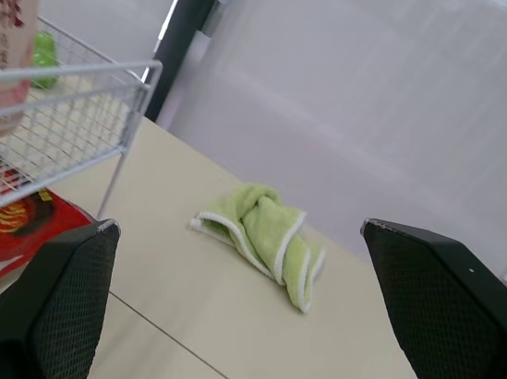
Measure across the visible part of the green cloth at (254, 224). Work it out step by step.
Actual size ≈ 16.3 cm
Endpoints: (220, 198), (317, 272)
Apparent size = √((317 - 220)² + (272 - 198)²) = 122 px
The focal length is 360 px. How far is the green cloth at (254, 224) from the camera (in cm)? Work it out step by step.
Distance = focal length × actual size / apparent size = 360 × 16.3 / 122 = 48.1 cm
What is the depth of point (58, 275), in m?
0.066
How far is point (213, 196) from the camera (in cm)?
57.3
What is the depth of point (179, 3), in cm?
72.9
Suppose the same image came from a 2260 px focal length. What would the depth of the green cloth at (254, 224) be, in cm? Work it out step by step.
Distance = focal length × actual size / apparent size = 2260 × 16.3 / 122 = 302.0 cm
